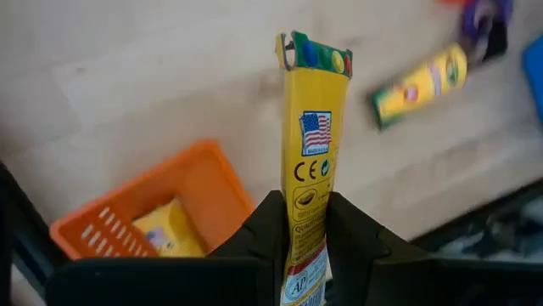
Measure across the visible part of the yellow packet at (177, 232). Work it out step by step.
Actual size ~ 3.6 cm
Edges: (153, 247), (191, 225)
Size in pixels = sqrt((191 - 153)**2 + (247 - 225)**2) = 44 px
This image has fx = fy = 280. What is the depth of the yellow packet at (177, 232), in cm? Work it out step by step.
Depth = focal length * actual size / size in pixels = 280 * 3.6 / 44 = 22.9 cm
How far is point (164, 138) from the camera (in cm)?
23.1
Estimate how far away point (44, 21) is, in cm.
18.3
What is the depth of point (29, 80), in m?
0.190
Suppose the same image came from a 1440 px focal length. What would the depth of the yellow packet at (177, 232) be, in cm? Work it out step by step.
Depth = focal length * actual size / size in pixels = 1440 * 3.6 / 44 = 117.8 cm
